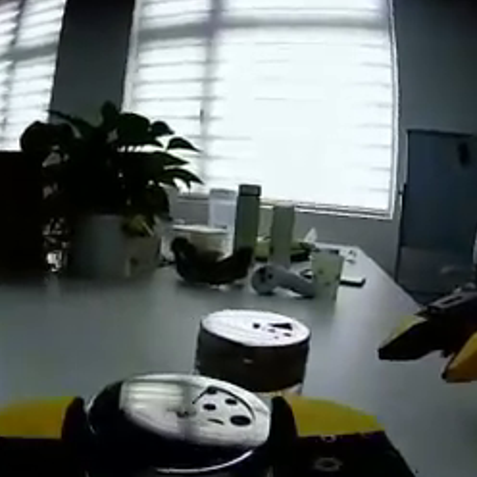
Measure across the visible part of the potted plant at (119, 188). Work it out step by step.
Physical size ≈ 32.1 cm
Edges: (45, 202), (194, 176)
Size in the image = √((194 − 45)² + (202 − 176)²) = 151 px
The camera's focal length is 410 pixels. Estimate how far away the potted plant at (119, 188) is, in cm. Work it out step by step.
Distance = focal length × physical size ÷ size in the image = 410 × 32.1 ÷ 151 = 87.2 cm
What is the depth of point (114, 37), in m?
2.683
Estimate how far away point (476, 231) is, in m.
1.658
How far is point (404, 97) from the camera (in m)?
2.030
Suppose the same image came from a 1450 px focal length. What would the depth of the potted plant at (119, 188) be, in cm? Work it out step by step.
Distance = focal length × physical size ÷ size in the image = 1450 × 32.1 ÷ 151 = 308.2 cm
